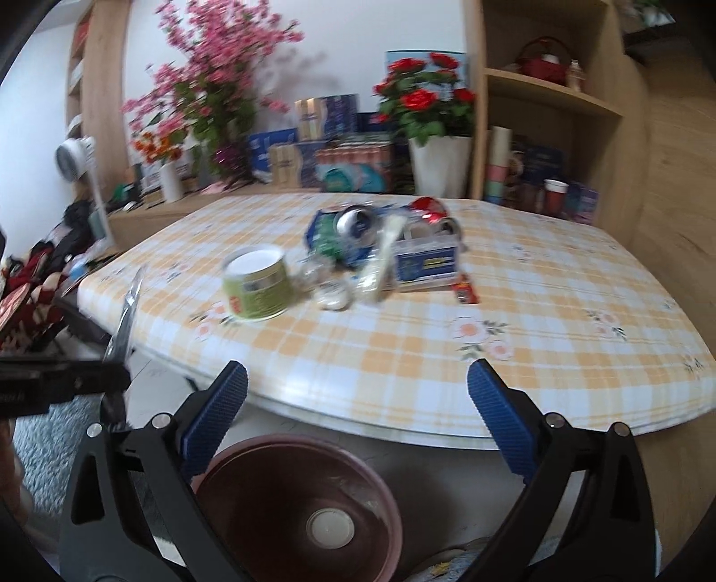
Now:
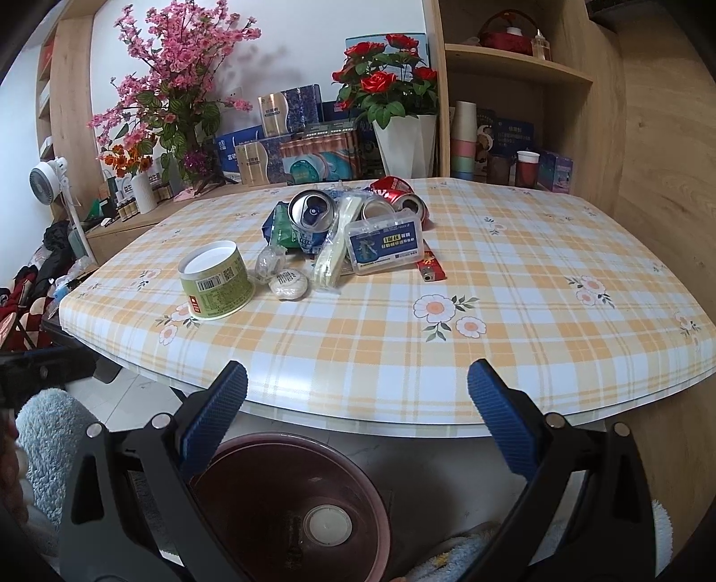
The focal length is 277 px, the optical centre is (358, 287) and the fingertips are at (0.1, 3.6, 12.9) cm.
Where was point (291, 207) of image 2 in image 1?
[337, 219]
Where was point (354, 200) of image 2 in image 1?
[398, 219]
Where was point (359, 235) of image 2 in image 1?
[404, 255]
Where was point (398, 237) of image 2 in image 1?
[439, 260]
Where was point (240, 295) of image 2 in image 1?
[281, 300]
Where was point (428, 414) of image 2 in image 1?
[460, 427]
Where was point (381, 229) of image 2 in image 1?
[425, 251]
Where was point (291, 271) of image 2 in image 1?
[333, 281]
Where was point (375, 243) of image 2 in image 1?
[418, 263]
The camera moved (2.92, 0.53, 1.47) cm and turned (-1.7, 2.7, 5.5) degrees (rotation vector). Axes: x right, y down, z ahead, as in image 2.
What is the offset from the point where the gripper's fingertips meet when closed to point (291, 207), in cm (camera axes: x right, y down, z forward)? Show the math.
Match in image 1: (337, 219)
Lens distortion: too large to triangulate
Depth by eye ≈ 28.5 cm
Right of the camera ≈ -7.4 cm
Down from the camera ≈ -8.7 cm
From the fingertips = (right, down, depth) - fingertips = (-7.4, -8.7, 28.5) - (0.1, 3.6, 12.9) = (-7.5, -12.3, 15.6) cm
Is that point where the fingertips would close? no
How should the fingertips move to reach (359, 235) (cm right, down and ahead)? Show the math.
Match in image 1: (404, 255)
Lens distortion: small
With the camera's turn undone = (404, 255) rotated by (1.7, -2.7, -5.5) degrees = (387, 243)
Parallax in x = 387 - 359 = 28 px
Pixels from centre = 387 - 358 = 29 px
Depth = (focal length * move right - pixels from centre * move ahead) / parallax = (277 * 2.92 - 29 * 1.47) / 28 = (808.84 - 42.63) / 28 = 766.21 / 28 = 27.4 cm
Right of the camera = (x - centre x) * depth / focal length = (359 - 358) * 27.4 / 277 = 0.1 cm
Down from the camera = (y - centre y) * depth / focal length = (235 - 287) * 27.4 / 277 = -5.1 cm
From the fingertips = (right, down, depth) - fingertips = (0.1, -5.1, 27.4) - (0.1, 3.6, 12.9) = (0.0, -8.7, 14.5) cm
Is that point where the fingertips would close? no
